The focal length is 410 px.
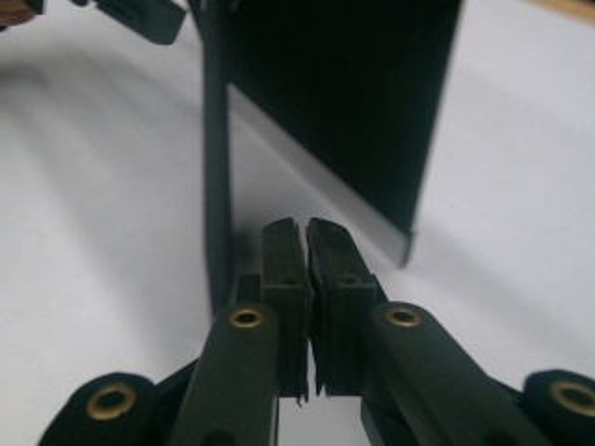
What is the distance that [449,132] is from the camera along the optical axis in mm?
248

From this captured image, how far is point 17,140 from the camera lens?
225mm

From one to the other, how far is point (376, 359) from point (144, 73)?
26.9 cm

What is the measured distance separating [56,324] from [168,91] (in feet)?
0.542

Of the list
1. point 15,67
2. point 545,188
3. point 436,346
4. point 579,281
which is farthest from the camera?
point 15,67

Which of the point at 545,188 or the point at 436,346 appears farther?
the point at 545,188

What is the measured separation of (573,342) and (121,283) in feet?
0.615

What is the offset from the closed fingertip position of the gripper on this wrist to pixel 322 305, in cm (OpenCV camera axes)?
(0.5, 1.0, -3.2)

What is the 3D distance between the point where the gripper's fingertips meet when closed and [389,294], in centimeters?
7.9

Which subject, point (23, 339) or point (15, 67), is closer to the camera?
point (23, 339)

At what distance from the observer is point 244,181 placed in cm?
21.5

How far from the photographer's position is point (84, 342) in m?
0.154

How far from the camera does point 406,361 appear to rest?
0.199 ft

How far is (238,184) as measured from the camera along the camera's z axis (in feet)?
0.697

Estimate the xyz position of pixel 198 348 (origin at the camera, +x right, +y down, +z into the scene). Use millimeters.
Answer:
(-39, 49, 156)

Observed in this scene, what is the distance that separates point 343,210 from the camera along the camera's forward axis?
0.204 m

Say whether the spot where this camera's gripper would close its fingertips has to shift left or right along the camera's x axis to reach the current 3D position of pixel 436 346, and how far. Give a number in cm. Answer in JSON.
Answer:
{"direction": "right", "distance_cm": 2.1}

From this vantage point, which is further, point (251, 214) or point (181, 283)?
point (251, 214)

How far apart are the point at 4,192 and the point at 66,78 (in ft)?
0.349

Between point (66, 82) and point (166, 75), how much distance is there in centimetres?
6.8

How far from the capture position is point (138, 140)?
23.0 cm

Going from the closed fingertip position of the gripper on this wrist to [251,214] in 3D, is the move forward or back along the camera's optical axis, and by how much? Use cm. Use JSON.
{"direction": "forward", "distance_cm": 8.8}

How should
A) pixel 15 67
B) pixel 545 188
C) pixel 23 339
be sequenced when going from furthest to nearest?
pixel 15 67 > pixel 545 188 > pixel 23 339

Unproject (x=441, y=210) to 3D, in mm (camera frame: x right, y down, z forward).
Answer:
(72, -6, 209)

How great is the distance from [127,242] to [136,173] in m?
0.046

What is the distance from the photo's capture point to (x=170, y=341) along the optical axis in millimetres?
157

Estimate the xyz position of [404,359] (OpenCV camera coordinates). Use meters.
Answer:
(0.016, 0.020, 0.061)
